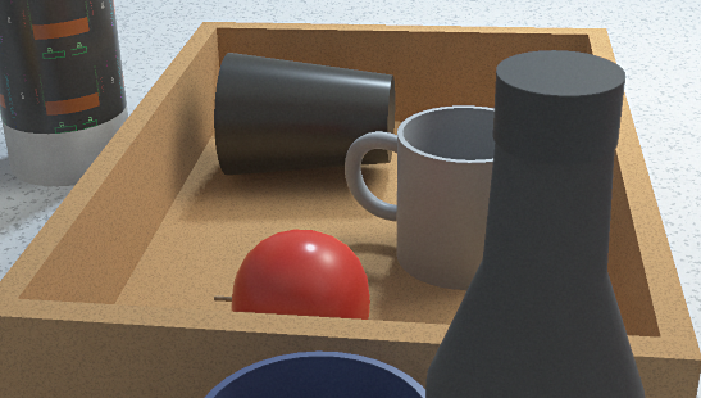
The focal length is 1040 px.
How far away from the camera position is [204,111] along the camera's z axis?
752 mm

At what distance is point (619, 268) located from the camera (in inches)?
21.27

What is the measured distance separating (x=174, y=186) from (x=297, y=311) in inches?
9.43

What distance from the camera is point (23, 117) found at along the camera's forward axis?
69.2cm

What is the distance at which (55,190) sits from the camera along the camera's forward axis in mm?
707

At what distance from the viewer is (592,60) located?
0.832ft

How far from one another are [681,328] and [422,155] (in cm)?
18.0

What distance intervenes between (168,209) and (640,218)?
30.8cm

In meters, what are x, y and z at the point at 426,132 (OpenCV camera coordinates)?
(0.045, -0.039, 0.613)

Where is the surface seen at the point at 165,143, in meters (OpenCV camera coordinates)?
(-0.118, -0.036, 0.661)

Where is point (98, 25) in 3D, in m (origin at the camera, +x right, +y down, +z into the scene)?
(-0.167, -0.115, 0.681)

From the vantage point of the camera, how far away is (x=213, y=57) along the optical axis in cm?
77.1

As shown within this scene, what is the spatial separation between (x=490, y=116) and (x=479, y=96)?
17.0 cm

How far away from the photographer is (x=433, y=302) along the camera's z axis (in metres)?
0.57

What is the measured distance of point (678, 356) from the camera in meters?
0.41

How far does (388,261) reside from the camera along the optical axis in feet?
2.01
